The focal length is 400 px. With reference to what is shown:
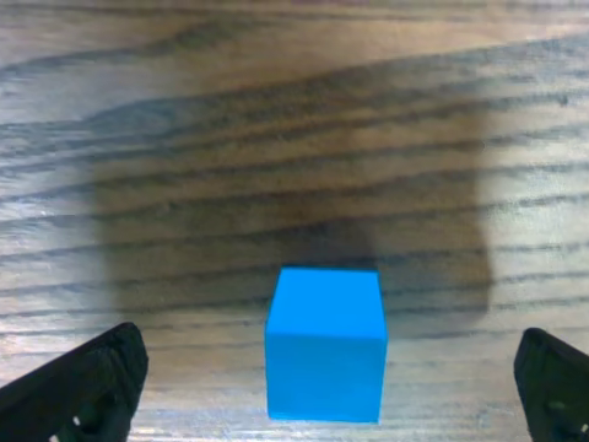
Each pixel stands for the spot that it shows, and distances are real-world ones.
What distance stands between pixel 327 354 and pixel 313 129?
1.90 inches

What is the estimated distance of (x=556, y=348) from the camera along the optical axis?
81mm

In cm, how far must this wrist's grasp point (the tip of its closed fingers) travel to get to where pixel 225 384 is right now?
4.1

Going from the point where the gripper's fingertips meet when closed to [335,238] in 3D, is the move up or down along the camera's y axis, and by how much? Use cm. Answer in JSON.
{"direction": "up", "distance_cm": 2.7}

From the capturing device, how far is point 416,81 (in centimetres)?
8.4

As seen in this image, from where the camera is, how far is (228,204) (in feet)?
0.324

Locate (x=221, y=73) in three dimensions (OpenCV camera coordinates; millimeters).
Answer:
(-15, -32, 87)

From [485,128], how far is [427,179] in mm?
17

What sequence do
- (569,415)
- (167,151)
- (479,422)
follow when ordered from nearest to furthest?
(569,415) → (167,151) → (479,422)

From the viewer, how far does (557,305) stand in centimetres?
10.1

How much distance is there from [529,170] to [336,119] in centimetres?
4.6

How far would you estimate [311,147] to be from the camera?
0.300ft

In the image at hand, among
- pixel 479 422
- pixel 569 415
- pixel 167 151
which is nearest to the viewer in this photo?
pixel 569 415

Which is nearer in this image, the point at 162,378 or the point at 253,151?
the point at 253,151

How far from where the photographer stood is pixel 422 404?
11.8 cm

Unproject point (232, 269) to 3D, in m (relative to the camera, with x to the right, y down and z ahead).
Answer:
(-0.016, 0.013, 0.106)

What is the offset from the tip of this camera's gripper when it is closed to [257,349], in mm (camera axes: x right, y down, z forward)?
(-19, 5, 16)

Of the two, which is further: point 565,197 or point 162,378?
point 162,378

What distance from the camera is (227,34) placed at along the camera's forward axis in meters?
0.084

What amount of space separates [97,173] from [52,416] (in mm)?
53

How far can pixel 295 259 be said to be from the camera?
4.05 inches

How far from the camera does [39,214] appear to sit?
4.12 inches

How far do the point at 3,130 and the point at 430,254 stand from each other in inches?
4.12

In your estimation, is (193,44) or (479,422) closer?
(193,44)

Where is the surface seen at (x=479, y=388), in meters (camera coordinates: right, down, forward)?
(0.055, 0.050, 0.114)

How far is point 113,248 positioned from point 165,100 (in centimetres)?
4.1

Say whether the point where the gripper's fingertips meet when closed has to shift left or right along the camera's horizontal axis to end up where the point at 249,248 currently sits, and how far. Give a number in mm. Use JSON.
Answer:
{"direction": "left", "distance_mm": 20}
